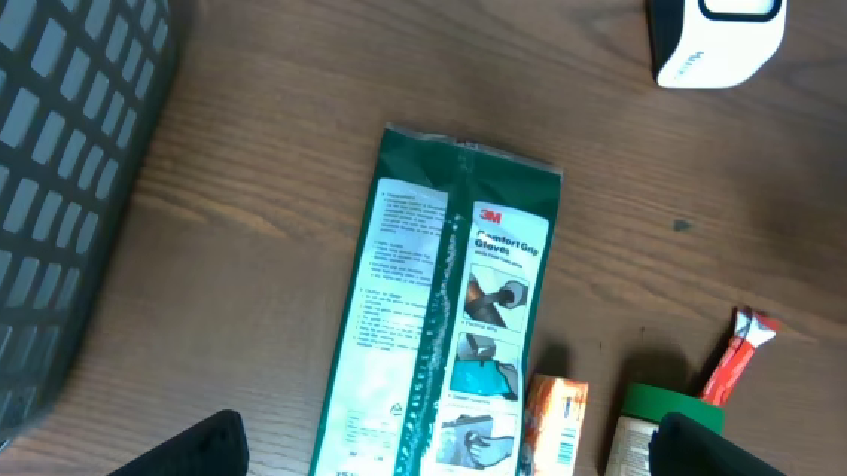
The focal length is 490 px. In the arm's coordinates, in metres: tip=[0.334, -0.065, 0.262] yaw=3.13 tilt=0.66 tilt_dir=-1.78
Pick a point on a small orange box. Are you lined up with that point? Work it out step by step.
Small orange box: pixel (557, 433)
Where the gripper would land if it went straight down: (390, 383)
Error right in the picture ≈ 0.110 m
Error up in the picture ≈ -0.031 m
Picture right, in the arm's axes = (cos(yaw), sin(yaw)) = (cos(3.13), sin(3.13)) = (-1.000, 0.012)
Picture up, in the arm's axes = (-sin(yaw), cos(yaw)) = (-0.012, -1.000)
Move = error right · picture right + error up · picture up = 0.110 · (-1.000, 0.012) + (-0.031) · (-0.012, -1.000) = (-0.110, 0.032) m
Target = tip + move = (0.334, -0.065) + (-0.110, 0.032) = (0.224, -0.033) m
Distance to move = √((-0.110)² + 0.032²) = 0.115 m
Lined up (within 0.02 m)? 0.115 ≥ 0.02, so no
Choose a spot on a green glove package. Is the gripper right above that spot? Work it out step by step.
Green glove package: pixel (442, 335)
Where the gripper would land if it went straight down: (390, 383)
Error right in the picture ≈ 0.034 m
Error up in the picture ≈ 0.032 m
Picture right, in the arm's axes = (cos(yaw), sin(yaw)) = (cos(3.13), sin(3.13)) = (-1.000, 0.012)
Picture up, in the arm's axes = (-sin(yaw), cos(yaw)) = (-0.012, -1.000)
Move = error right · picture right + error up · picture up = 0.034 · (-1.000, 0.012) + 0.032 · (-0.012, -1.000) = (-0.034, -0.032) m
Target = tip + move = (0.334, -0.065) + (-0.034, -0.032) = (0.300, -0.097) m
Distance to move = √((-0.034)² + (-0.032)²) = 0.047 m
Lined up (within 0.02 m)? 0.047 ≥ 0.02, so no
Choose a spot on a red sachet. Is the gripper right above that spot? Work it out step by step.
Red sachet: pixel (739, 357)
Where the gripper would land if it went straight down: (390, 383)
Error right in the picture ≈ 0.274 m
Error up in the picture ≈ 0.020 m
Picture right, in the arm's axes = (cos(yaw), sin(yaw)) = (cos(3.13), sin(3.13)) = (-1.000, 0.012)
Picture up, in the arm's axes = (-sin(yaw), cos(yaw)) = (-0.012, -1.000)
Move = error right · picture right + error up · picture up = 0.274 · (-1.000, 0.012) + 0.020 · (-0.012, -1.000) = (-0.274, -0.017) m
Target = tip + move = (0.334, -0.065) + (-0.274, -0.017) = (0.060, -0.082) m
Distance to move = √((-0.274)² + (-0.017)²) = 0.275 m
Lined up (within 0.02 m)? 0.275 ≥ 0.02, so no
